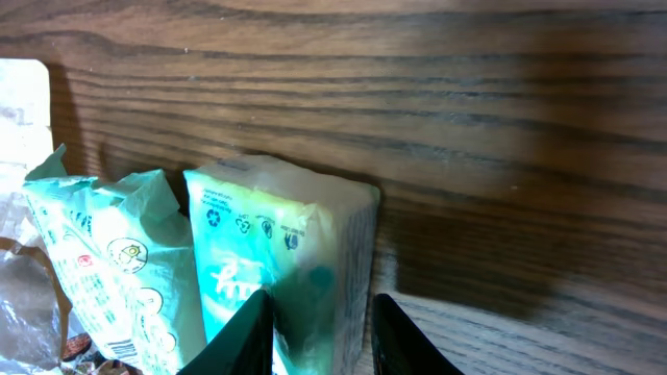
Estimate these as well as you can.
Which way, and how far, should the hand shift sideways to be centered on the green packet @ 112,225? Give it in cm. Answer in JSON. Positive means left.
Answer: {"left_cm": 6.9}
